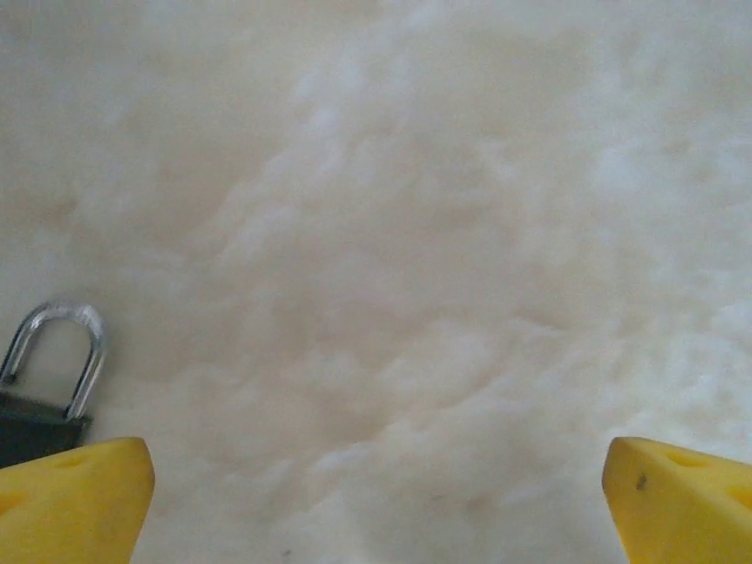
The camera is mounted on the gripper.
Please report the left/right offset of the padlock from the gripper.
Left by 9.8 centimetres.
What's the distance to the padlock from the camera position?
13.2 centimetres.
